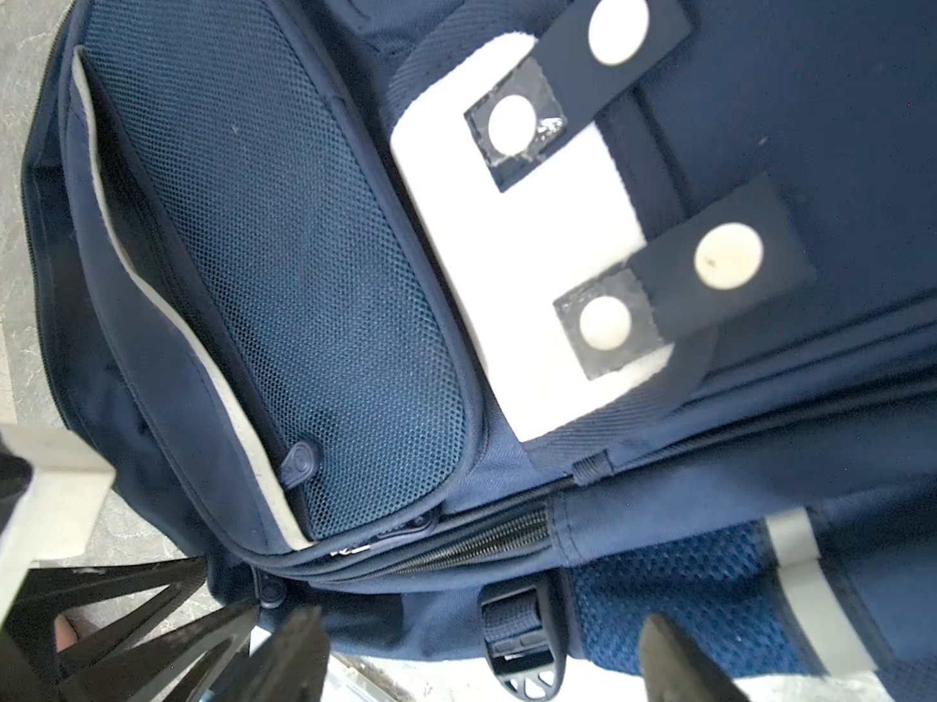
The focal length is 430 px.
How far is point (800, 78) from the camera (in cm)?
10.0
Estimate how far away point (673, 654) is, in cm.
7.7
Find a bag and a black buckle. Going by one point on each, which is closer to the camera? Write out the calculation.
Bag: at (548, 317), depth ≈ 12.7 cm
Black buckle: at (522, 610), depth ≈ 14.8 cm
Compare the depths: 12.7 < 14.8
Closer: bag
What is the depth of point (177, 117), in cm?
17.1
